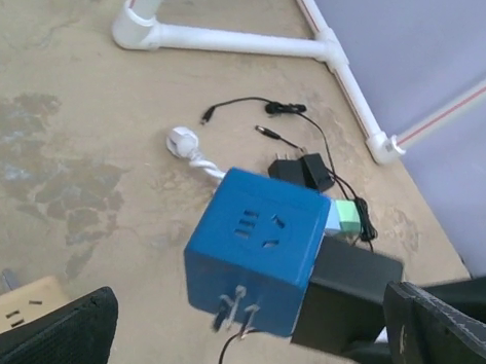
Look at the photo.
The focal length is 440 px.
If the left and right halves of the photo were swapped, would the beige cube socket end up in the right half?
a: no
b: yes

b

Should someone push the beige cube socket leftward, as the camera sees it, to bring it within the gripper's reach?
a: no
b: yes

a

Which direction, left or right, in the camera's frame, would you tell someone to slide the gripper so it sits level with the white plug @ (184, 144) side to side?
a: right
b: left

b

